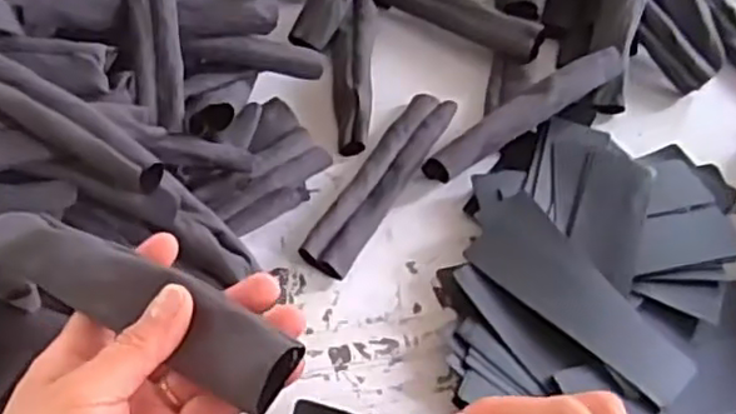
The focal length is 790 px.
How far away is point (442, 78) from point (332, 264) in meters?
0.226

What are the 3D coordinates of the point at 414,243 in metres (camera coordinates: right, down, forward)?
(0.030, 0.025, 0.558)

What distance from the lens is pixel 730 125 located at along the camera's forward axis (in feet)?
2.271

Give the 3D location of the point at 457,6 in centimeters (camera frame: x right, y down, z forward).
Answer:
(7.4, -17.3, 70.2)

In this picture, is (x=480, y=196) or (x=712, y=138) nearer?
(x=480, y=196)

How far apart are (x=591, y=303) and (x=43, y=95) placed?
14.02 inches

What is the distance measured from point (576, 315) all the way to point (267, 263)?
198mm

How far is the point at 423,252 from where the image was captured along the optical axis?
55.5cm

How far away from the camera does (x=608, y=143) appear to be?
2.055ft

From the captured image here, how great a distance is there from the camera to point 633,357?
50.1 centimetres

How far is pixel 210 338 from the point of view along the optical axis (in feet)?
1.041

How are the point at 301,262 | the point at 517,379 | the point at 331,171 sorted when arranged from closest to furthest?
1. the point at 517,379
2. the point at 301,262
3. the point at 331,171

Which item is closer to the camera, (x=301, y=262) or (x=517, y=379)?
(x=517, y=379)

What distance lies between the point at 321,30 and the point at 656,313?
1.086 ft

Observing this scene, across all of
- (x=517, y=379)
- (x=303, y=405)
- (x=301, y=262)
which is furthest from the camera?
(x=301, y=262)

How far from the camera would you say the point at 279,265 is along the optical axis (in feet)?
1.732

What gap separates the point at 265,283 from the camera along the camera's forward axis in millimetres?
344

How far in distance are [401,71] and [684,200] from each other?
0.780ft

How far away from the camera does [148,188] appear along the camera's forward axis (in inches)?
16.39

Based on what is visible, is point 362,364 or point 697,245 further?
point 697,245

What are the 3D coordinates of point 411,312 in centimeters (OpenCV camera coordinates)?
(2.6, 6.9, 52.4)

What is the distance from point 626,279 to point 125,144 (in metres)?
0.333

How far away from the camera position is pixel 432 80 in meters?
0.672
